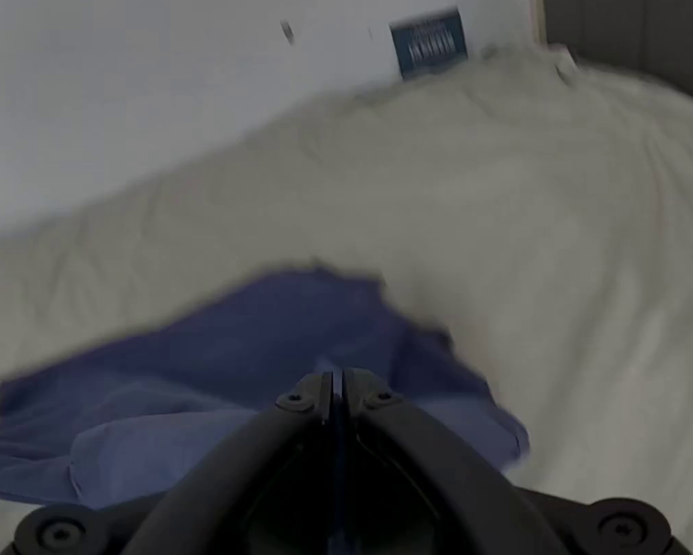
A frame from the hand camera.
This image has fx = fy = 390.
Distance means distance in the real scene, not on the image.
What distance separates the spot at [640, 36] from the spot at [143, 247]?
The segment joining the spot at [640, 36] and the spot at [143, 247] has a length of 903 mm.
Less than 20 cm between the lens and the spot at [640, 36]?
Nope.
